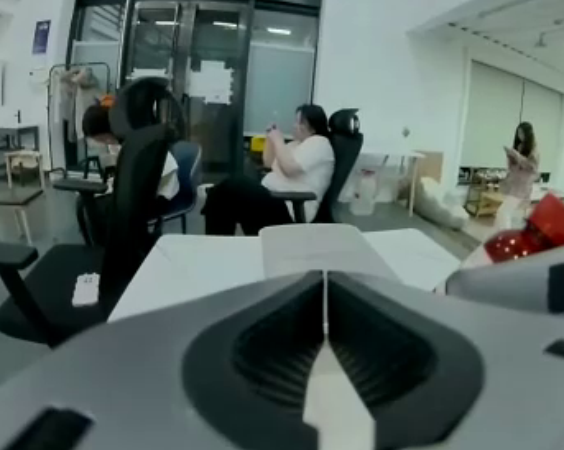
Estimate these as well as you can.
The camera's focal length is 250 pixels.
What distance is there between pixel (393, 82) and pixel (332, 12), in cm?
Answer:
120.8
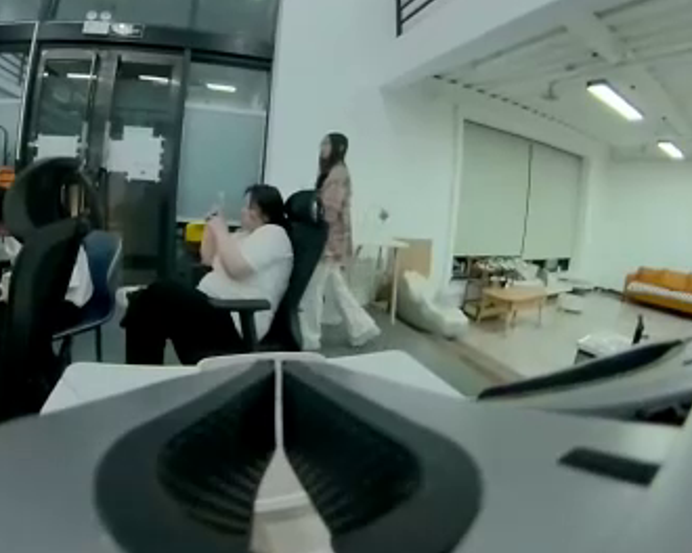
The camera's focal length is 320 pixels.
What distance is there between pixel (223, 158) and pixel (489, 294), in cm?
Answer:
339.7
